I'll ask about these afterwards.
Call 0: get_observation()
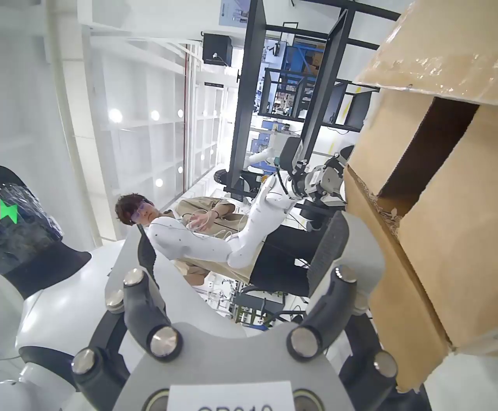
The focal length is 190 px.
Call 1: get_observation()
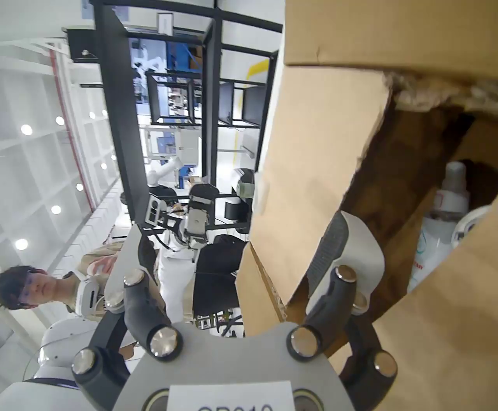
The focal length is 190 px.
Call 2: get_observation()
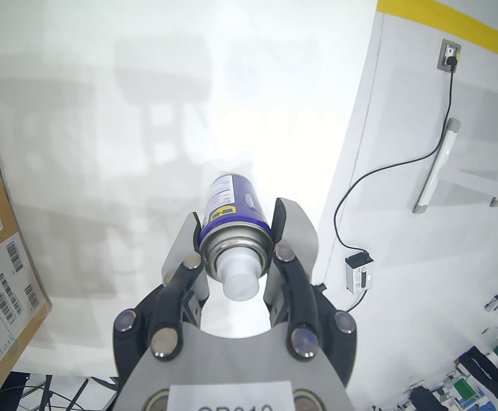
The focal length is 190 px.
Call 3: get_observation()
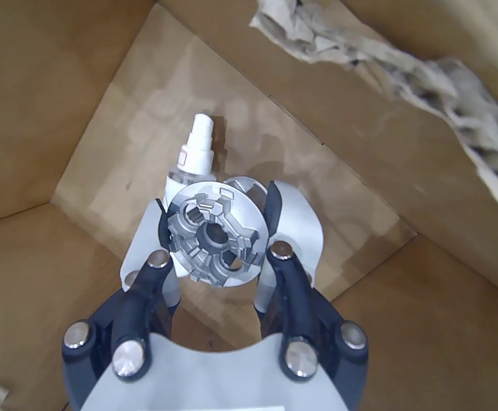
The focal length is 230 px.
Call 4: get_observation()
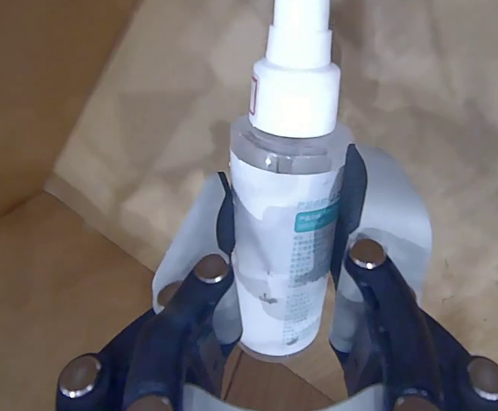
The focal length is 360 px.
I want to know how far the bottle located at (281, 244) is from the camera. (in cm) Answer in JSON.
{"answer_cm": 10.9}
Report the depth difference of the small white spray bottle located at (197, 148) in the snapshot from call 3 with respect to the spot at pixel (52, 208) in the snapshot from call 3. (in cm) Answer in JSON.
{"answer_cm": -6.5}
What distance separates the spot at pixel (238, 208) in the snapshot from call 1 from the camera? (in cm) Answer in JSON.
{"answer_cm": 147.7}
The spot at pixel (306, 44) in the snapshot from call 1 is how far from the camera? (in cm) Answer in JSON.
{"answer_cm": 12.0}
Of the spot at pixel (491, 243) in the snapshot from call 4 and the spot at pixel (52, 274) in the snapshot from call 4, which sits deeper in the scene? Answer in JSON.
{"answer": "spot at pixel (52, 274) in the snapshot from call 4"}
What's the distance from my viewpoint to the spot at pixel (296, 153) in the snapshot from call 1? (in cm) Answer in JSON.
{"answer_cm": 15.3}
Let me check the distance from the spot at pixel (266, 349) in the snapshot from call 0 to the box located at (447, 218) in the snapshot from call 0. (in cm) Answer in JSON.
{"answer_cm": 16.0}
